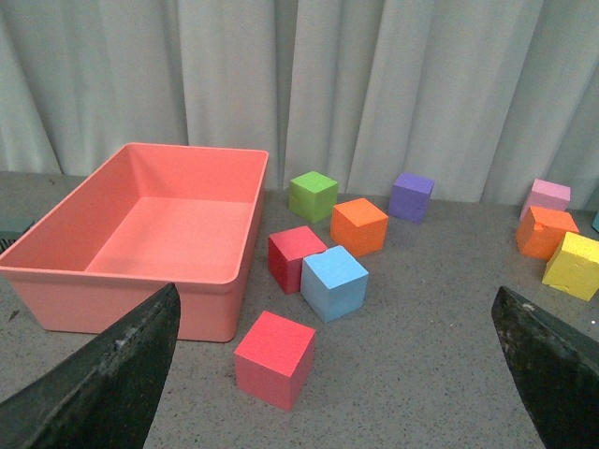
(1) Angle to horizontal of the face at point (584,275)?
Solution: About 86 degrees
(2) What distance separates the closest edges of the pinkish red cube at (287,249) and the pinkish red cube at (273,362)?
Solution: About 0.09 meters
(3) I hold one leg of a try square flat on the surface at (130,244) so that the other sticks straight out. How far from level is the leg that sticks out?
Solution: About 88 degrees
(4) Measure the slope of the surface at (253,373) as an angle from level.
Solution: About 89 degrees
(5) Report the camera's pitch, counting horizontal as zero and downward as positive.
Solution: About 32 degrees
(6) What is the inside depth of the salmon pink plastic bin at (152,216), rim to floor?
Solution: About 0.10 meters
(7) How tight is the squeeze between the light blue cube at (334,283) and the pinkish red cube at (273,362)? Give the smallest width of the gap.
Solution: About 0.06 meters
